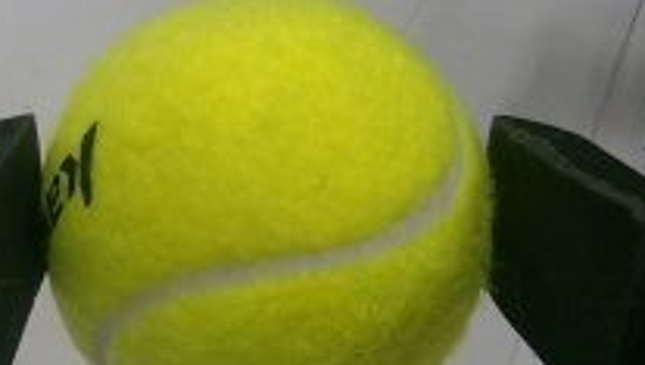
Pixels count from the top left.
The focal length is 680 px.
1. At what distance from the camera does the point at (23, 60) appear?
25.8 cm
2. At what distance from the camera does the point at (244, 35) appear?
8.9 cm
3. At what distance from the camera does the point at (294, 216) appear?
8.3 cm
